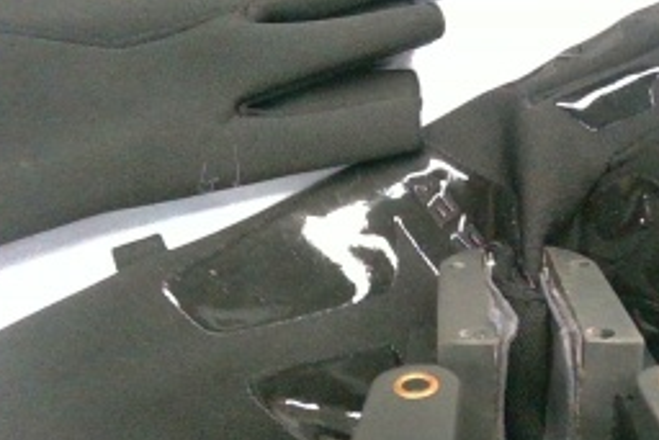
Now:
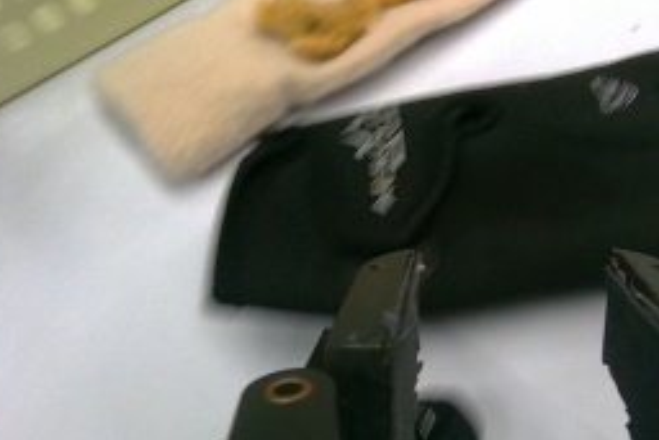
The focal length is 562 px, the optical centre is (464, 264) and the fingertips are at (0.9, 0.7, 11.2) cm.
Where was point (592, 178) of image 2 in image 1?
[77, 77]
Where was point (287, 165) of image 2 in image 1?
out of view
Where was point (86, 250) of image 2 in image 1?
out of view
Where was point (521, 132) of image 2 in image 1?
out of view
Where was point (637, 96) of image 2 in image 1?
out of view
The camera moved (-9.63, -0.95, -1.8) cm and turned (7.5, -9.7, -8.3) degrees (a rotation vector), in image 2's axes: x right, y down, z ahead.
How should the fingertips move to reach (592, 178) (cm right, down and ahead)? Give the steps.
Same point in image 1: (77, 77)
Lens distortion: small
Corrected for the turn = (77, 77) rotated by (-7.5, 9.7, 8.3) degrees = (236, 128)
Shift in x = 236 - 592 = -356 px
Pixels from centre = 236 - 464 = -228 px
Depth = (focal length · move right - pixels from centre · move ahead) / shift = (562 · (-9.63) - (-228) · (-1.8)) / (-356) = (-5412.06 - 410.4) / (-356) = -5822.46 / (-356) = 16.4 cm
Right of the camera = (x - centre x) · depth / focal length = (592 - 464) · 16.4 / 562 = 3.7 cm
Down from the camera = (y - centre y) · depth / focal length = (178 - 264) · 16.4 / 562 = -2.5 cm
Offset = (right, down, depth) - fingertips = (3.7, -2.5, 16.4) - (0.9, 0.7, 11.2) = (2.8, -3.2, 5.2) cm
Between the fingers? no
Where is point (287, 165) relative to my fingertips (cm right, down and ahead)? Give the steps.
Same point in image 1: out of view, so can't triangulate
Depth ≈ 15.7 cm
Right of the camera = (x - centre x) · depth / focal length = (287 - 464) · 15.7 / 562 = -4.9 cm
Down from the camera = (y - centre y) · depth / focal length = (165 - 264) · 15.7 / 562 = -2.8 cm
Offset = (right, down, depth) - fingertips = (-4.9, -2.8, 15.7) - (0.9, 0.7, 11.2) = (-5.8, -3.5, 4.5) cm
Between the fingers? no
